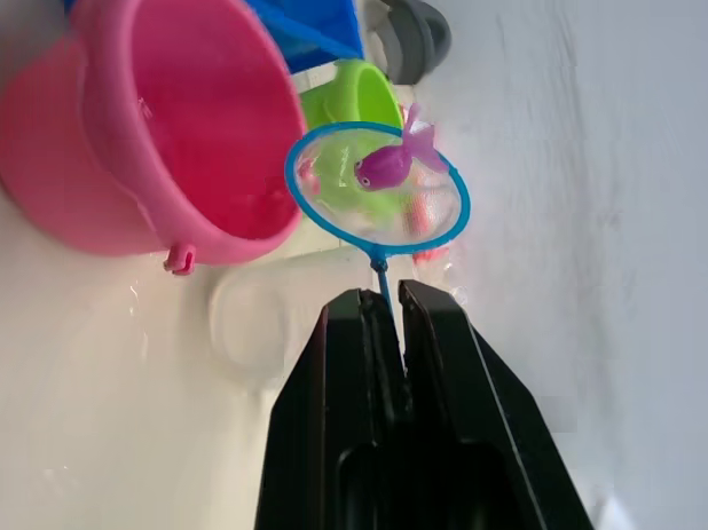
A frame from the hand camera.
depth to the pink-magenta fish at [392, 161]: 18.0 cm
the surface at [591, 286] depth (from camera): 71.7 cm
sensor-to-surface at [583, 60] distance: 64.2 cm
farther item, the surface at [288, 224] vs the surface at [553, 109]: the surface at [553, 109]
distance from camera to the surface at [582, 118]: 66.4 cm
